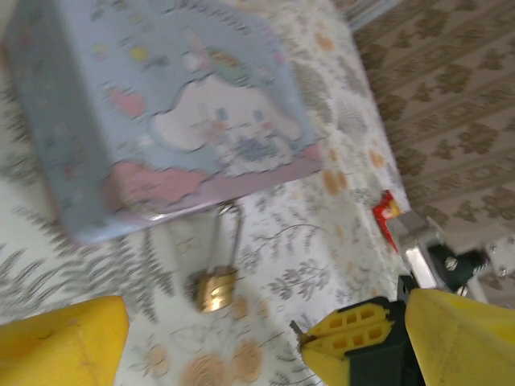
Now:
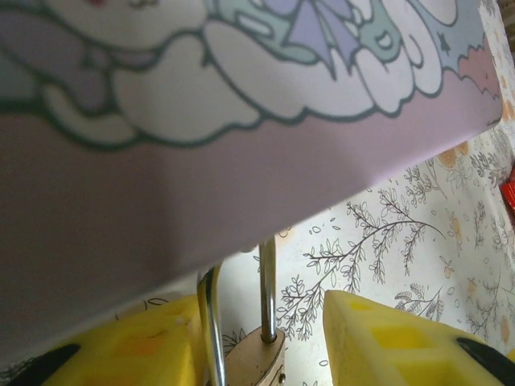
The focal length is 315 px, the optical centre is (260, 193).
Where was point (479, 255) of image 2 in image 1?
[356, 249]
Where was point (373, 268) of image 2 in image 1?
[287, 247]
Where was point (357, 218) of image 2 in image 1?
[277, 220]
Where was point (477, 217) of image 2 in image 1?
[354, 227]
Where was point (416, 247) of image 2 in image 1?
[312, 239]
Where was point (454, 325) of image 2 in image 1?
[338, 286]
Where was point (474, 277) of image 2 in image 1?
[352, 262]
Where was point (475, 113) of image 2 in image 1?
[306, 169]
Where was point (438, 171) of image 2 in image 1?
[326, 198]
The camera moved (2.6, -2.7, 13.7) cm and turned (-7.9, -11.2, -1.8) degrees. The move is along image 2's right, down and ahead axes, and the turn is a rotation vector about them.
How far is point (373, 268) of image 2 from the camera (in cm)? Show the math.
Same point in image 1: (287, 247)
Lens distortion: small
Without the rotation = (287, 247) rotated by (7.9, 11.2, 1.8) degrees = (349, 206)
Disparity in y = 206 - 268 = -62 px
Pixels from centre = 206 - 193 = 13 px
Depth = (focal length · move down - pixels from centre · move ahead) / disparity = (315 · (-2.7) - 13 · 13.7) / (-62) = (-850.5 - 178.1) / (-62) = -1028.6 / (-62) = 16.6 cm
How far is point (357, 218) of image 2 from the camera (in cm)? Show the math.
Same point in image 1: (277, 220)
Lens distortion: small
Without the rotation = (277, 220) rotated by (7.9, 11.2, 1.8) degrees = (340, 178)
Disparity in y = 178 - 218 = -40 px
Pixels from centre = 178 - 193 = -15 px
Depth = (focal length · move down - pixels from centre · move ahead) / disparity = (315 · (-2.7) - (-15) · 13.7) / (-40) = (-850.5 - (-205.5)) / (-40) = -645 / (-40) = 16.1 cm
